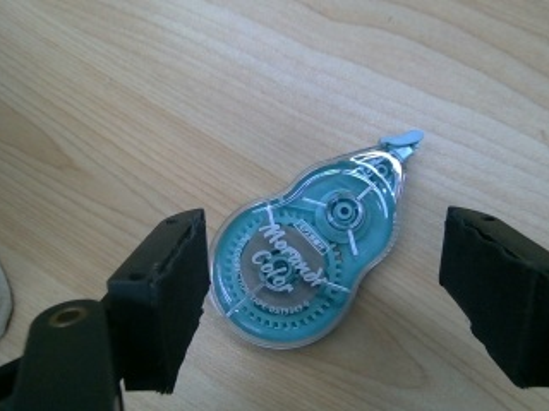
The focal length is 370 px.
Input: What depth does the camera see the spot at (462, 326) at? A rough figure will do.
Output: 128 mm.
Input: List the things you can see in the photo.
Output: A teal correction-tape-style dispenser, a wooden surface, black gripper fingers and part of a pale object at the left edge.
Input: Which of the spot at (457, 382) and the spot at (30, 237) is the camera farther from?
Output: The spot at (30, 237).
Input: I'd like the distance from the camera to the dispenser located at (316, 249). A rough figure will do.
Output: 125 mm.
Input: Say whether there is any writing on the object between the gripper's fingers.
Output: Yes, there is.
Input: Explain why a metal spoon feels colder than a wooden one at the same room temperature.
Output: Metal conducts heat away from your hand faster than wood does.
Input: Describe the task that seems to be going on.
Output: The gripper seems to be about to pick up the item lying between its open fingers, or to have just released it.
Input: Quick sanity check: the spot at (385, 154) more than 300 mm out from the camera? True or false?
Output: False.
